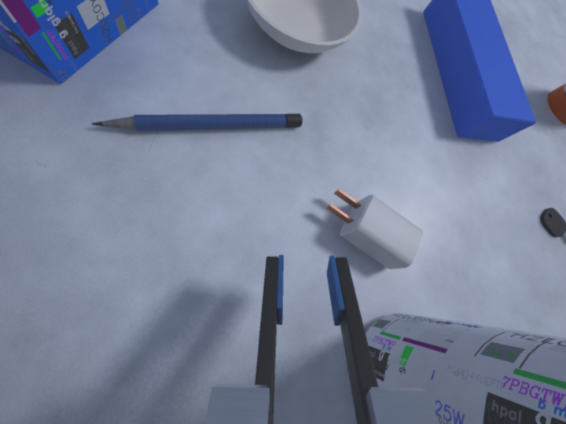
The pen located at x=203, y=122 appears at a camera distance of 0.16 meters.
Measured in 3D, the distance from the spot at pixel x=439, y=201 to the block located at x=477, y=70 is 0.12 meters.
The vector from the bowl located at x=308, y=22 to the plug located at x=379, y=231 has a length of 0.19 meters.
